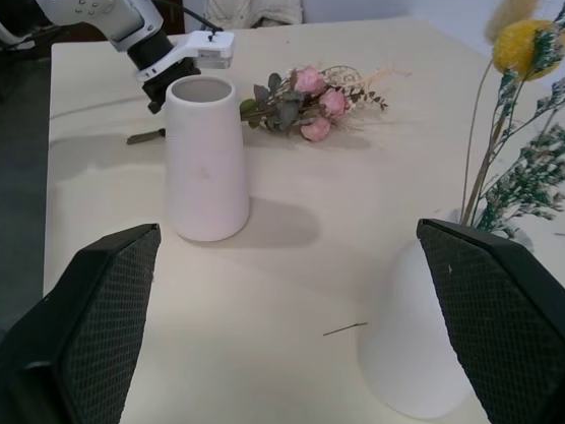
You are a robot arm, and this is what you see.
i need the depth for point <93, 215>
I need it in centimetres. It's about 37.1 centimetres away.
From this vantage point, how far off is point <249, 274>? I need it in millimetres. The camera is 332 millimetres from point <249, 274>.
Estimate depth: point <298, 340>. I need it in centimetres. Point <298, 340> sits about 29.1 centimetres away.
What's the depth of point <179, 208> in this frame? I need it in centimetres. The depth is 33.1 centimetres.
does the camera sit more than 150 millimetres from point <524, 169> Yes.
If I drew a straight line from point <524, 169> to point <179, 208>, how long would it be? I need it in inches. ~9.6 inches
